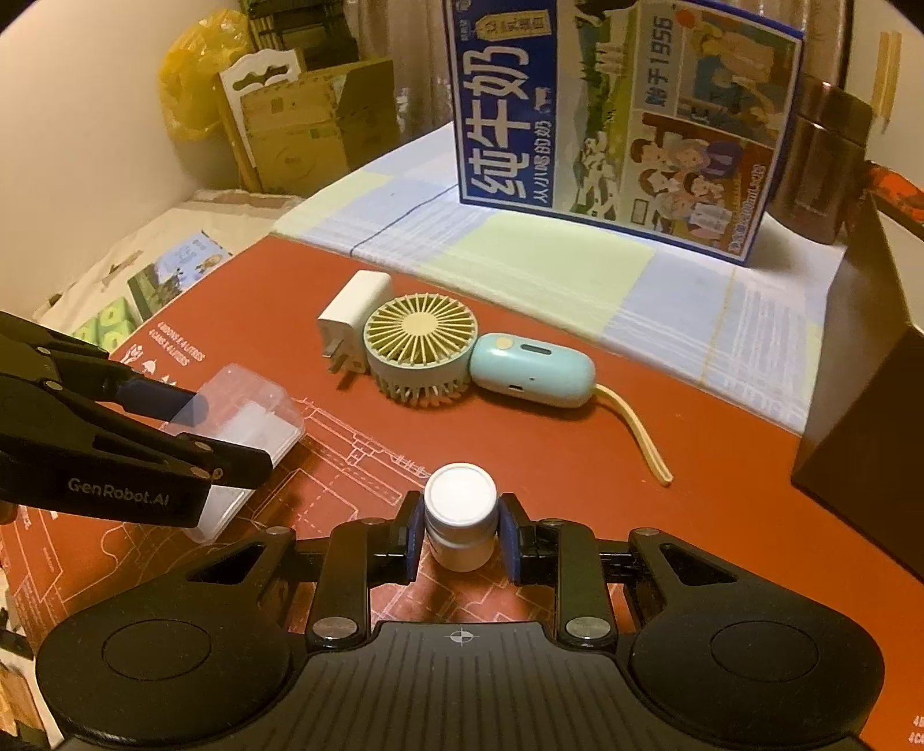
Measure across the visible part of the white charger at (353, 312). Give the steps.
True size ≈ 6.7 cm
Opposite edges: (332, 372), (369, 270)
Apparent size = √((369 - 332)² + (372 - 270)²) = 109 px
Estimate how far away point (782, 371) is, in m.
0.238
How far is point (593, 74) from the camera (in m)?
0.244
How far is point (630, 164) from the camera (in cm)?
29.2
